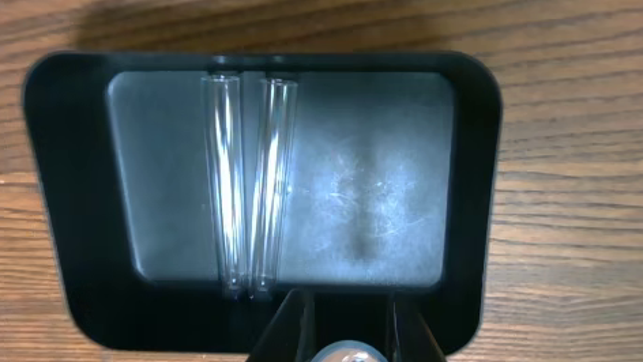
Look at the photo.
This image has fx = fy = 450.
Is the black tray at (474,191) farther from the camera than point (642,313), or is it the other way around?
My answer is point (642,313).
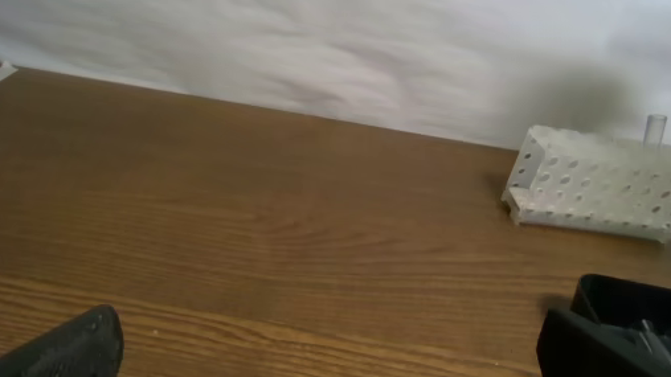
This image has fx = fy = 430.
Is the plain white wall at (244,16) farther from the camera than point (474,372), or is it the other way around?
My answer is the plain white wall at (244,16).
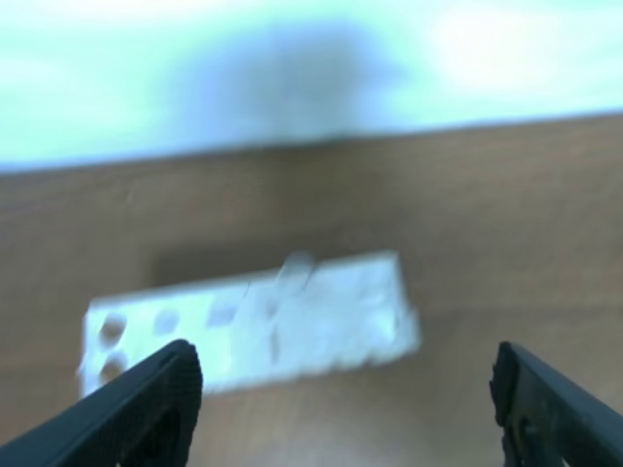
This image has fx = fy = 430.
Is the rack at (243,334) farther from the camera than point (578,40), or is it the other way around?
My answer is point (578,40).
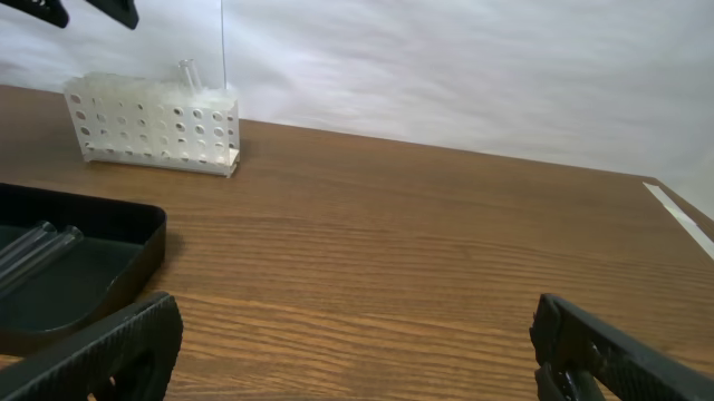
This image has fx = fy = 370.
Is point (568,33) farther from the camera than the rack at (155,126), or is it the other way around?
My answer is point (568,33).
